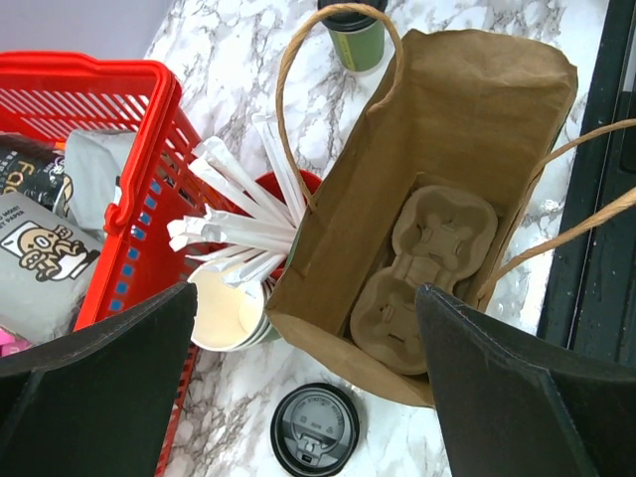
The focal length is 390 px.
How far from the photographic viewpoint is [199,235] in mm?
327

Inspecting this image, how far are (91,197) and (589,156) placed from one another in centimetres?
56.8

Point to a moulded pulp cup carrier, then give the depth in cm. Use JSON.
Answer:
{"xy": [427, 268], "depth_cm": 43.5}

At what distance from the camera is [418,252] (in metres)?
0.456

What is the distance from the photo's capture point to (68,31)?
1.865 ft

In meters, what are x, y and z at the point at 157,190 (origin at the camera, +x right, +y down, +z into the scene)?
(-0.154, -0.050, 0.367)

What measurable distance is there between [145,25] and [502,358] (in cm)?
81.1

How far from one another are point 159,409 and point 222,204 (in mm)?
402

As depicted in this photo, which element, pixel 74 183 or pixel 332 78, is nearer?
pixel 74 183

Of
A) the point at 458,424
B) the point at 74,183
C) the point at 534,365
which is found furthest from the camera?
the point at 74,183

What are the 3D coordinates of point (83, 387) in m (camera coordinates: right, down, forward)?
(-0.049, 0.030, 0.080)

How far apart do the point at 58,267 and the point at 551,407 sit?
14.68 inches

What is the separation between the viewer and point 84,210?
383 millimetres

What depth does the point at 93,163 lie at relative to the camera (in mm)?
381

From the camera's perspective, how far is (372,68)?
1.853ft

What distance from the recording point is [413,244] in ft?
1.507

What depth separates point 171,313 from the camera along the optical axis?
0.125m

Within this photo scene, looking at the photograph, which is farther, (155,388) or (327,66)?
(327,66)
